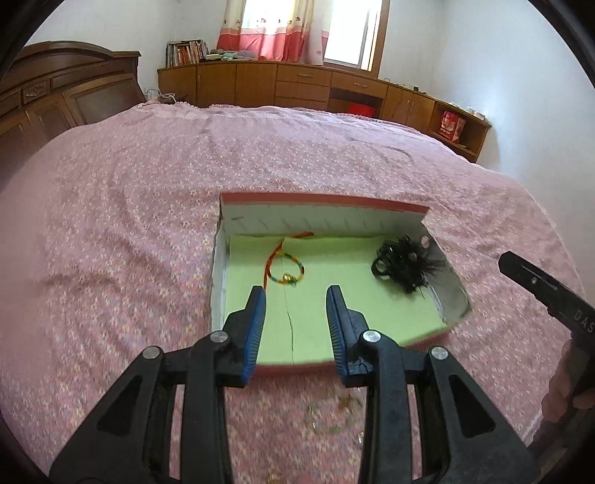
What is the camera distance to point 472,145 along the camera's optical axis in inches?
62.07

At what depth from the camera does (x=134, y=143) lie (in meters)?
0.457

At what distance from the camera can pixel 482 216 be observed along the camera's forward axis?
405 mm

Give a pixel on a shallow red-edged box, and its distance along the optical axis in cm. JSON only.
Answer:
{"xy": [319, 203], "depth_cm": 25.4}

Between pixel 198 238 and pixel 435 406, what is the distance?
0.306 m

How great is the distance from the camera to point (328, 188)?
39.7 centimetres

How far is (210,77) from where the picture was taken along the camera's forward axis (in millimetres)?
1591

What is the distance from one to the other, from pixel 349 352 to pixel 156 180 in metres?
0.439

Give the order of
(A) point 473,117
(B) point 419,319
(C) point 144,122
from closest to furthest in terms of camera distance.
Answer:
(B) point 419,319
(C) point 144,122
(A) point 473,117

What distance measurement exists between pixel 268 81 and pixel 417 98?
1.476 m

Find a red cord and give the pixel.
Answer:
(286, 268)

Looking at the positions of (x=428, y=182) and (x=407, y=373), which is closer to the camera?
(x=407, y=373)

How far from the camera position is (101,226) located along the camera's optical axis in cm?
27.4

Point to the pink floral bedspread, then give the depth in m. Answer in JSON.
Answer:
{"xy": [130, 223], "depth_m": 0.295}

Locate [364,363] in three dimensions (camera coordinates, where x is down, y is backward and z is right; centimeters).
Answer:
(4.3, -6.8, 2.4)

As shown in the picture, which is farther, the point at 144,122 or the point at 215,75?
the point at 215,75

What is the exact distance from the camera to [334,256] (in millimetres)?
291

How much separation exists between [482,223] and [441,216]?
0.414 feet

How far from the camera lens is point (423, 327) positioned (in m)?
0.227

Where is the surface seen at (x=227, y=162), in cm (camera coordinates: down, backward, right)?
(-15.3, -43.1, -13.5)
